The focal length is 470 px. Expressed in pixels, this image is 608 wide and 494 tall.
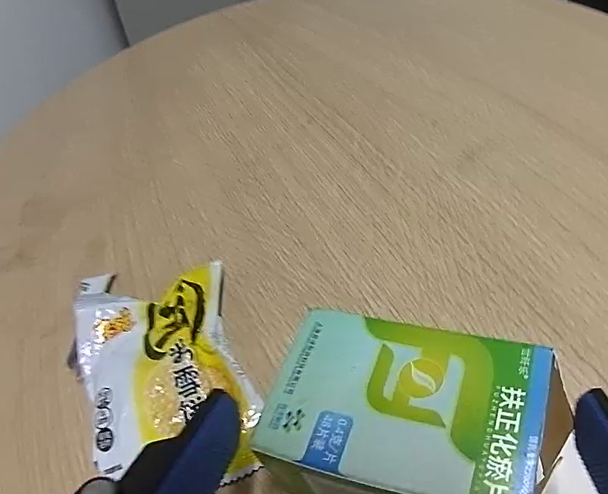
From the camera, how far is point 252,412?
0.163 m

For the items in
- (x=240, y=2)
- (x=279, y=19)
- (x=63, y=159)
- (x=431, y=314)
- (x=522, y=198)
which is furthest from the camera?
(x=240, y=2)

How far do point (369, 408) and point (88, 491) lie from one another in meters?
0.073

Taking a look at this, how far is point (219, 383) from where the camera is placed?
0.566ft

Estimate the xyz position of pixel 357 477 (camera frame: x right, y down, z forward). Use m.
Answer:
(0.011, 0.056, 0.103)

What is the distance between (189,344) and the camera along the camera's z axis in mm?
183

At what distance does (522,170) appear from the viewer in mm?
232

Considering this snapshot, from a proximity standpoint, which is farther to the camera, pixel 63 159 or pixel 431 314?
pixel 63 159

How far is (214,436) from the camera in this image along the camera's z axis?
0.346 feet

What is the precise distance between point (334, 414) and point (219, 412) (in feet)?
0.097

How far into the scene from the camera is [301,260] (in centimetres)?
22.4

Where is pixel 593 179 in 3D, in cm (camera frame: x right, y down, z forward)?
(15.3, -3.9, 21.5)

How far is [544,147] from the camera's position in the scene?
0.242m

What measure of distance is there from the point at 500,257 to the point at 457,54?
228 millimetres

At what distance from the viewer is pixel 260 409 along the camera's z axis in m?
0.163

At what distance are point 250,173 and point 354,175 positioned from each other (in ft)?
0.220

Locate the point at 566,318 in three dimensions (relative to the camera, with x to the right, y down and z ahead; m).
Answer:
(0.105, 0.029, 0.166)

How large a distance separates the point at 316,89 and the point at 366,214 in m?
0.153

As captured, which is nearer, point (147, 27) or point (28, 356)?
point (28, 356)

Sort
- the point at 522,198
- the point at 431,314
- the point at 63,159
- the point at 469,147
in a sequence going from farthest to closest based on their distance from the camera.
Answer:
the point at 63,159, the point at 469,147, the point at 522,198, the point at 431,314

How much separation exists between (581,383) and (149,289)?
20.7 cm

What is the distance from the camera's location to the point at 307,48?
0.413m
